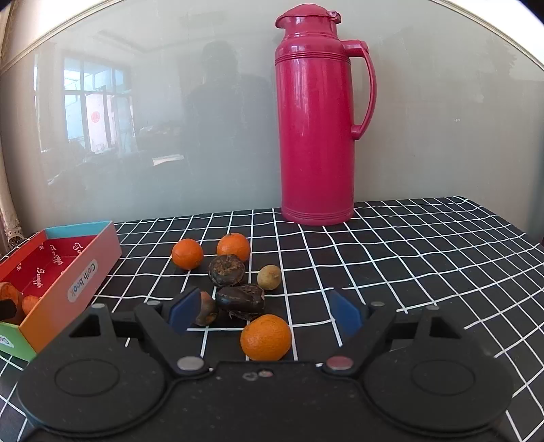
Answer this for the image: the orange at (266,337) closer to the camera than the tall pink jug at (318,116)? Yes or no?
yes

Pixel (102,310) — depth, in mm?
78 millimetres

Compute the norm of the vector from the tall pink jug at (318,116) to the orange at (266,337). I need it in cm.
31.8 centimetres

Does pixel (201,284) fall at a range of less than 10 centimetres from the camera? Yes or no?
no

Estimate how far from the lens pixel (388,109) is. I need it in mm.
446 millimetres

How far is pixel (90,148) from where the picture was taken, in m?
0.454 metres

